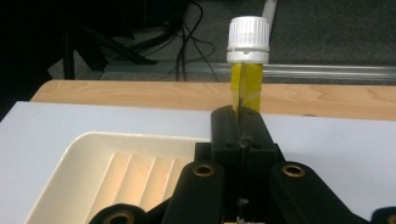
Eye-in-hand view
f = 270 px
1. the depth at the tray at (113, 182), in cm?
about 30.7 centimetres
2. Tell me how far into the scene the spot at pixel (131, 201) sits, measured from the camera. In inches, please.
about 11.5 inches
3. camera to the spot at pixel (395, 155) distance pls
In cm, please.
about 30.1 centimetres
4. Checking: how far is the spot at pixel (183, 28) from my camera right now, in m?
about 1.768 metres
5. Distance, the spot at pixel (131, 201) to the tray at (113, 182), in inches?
about 1.3 inches
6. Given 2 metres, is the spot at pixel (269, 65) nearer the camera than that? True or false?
true
